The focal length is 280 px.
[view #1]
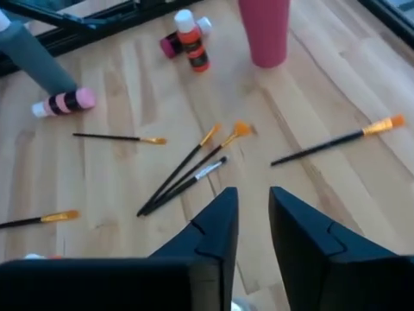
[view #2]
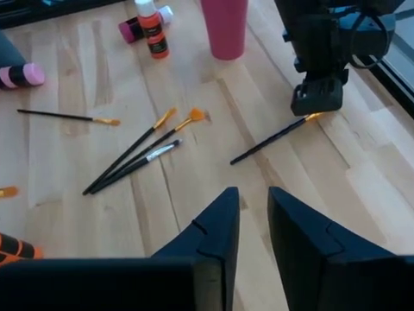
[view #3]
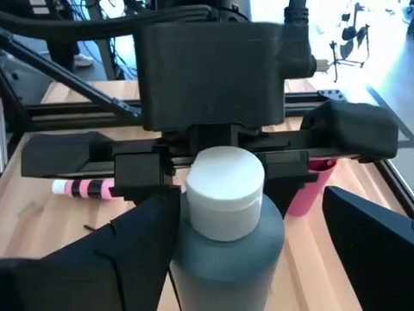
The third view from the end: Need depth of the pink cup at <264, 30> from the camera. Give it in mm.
398mm
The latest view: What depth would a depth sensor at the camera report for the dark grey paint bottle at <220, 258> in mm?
95mm
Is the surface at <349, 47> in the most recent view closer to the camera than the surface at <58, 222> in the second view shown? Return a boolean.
false
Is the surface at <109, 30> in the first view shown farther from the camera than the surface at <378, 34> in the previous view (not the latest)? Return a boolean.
true
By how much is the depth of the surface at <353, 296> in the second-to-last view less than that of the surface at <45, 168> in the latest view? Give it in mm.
87mm
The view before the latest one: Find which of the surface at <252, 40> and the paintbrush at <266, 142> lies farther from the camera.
the surface at <252, 40>
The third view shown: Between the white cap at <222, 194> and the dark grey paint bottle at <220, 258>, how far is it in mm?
25mm
